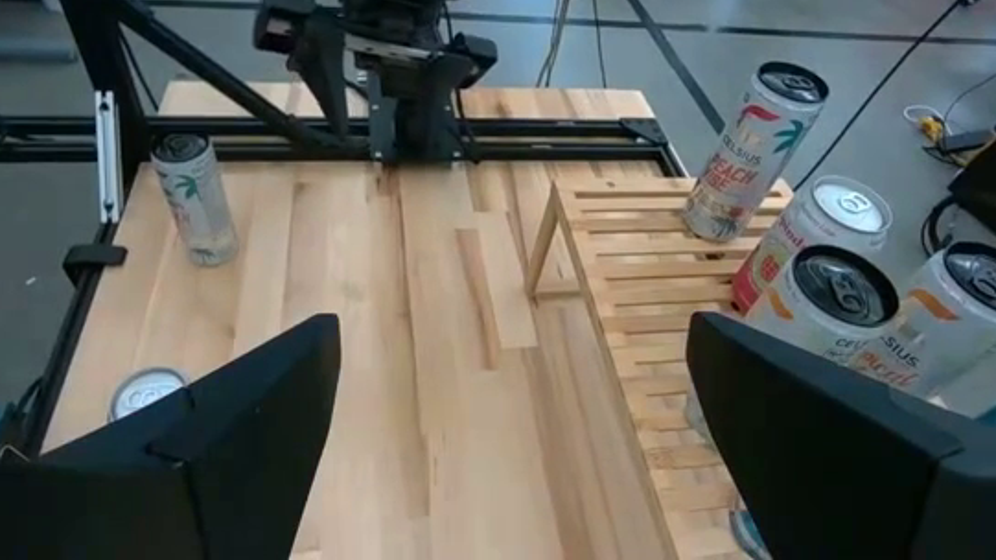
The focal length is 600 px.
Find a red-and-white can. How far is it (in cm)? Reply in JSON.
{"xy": [787, 93], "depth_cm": 44.5}
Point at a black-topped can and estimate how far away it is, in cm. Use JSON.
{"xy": [827, 304], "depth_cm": 30.1}
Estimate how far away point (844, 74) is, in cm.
291.7
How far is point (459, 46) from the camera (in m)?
0.458
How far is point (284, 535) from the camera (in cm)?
8.2
